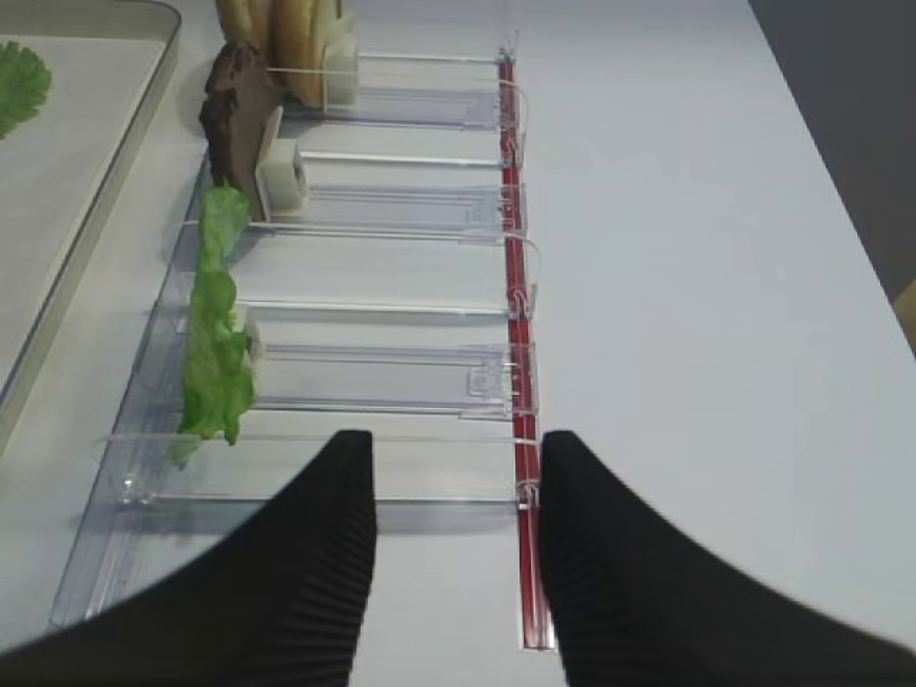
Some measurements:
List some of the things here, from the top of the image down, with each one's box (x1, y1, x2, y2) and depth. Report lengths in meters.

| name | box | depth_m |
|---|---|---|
| bread slice | [271, 0, 341, 109] | 0.385 |
| white tray | [0, 0, 180, 452] | 0.478 |
| green lettuce leaf | [0, 42, 52, 139] | 0.457 |
| brown meat slice | [199, 42, 282, 220] | 0.333 |
| green lettuce leaf | [172, 187, 255, 465] | 0.255 |

